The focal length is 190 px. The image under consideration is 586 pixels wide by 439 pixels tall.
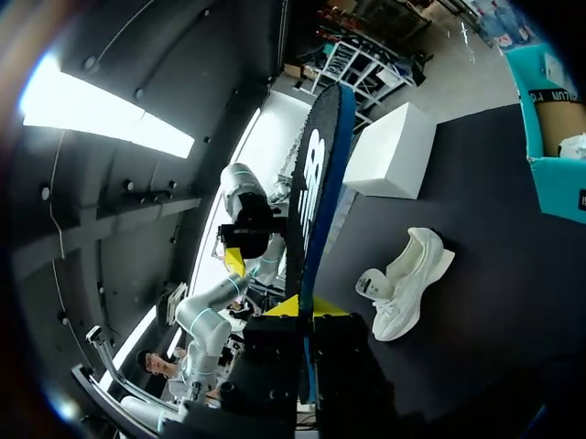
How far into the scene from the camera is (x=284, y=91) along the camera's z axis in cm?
420.3

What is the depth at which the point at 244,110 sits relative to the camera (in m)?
4.188

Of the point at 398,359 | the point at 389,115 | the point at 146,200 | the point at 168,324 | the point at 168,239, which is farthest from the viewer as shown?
the point at 168,239

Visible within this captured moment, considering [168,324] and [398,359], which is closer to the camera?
[398,359]

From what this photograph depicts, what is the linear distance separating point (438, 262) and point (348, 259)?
489 millimetres

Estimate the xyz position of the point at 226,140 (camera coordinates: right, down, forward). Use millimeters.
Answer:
(-2067, -2181, 4301)

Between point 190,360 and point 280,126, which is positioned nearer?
point 190,360

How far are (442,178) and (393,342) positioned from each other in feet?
1.519

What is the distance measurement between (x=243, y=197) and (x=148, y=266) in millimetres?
4706

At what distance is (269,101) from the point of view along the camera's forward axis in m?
4.290

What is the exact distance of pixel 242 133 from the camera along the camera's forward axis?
432.7 centimetres

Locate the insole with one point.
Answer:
[316,183]

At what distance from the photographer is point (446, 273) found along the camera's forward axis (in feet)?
1.107

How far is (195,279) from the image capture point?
477.6 cm

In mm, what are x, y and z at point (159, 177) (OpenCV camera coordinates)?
(-2784, -894, 2776)

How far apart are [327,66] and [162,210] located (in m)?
4.100

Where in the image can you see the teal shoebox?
(549, 137)

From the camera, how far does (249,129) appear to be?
4.322 m

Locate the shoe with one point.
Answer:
[403,279]

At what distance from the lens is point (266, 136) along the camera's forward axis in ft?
14.582
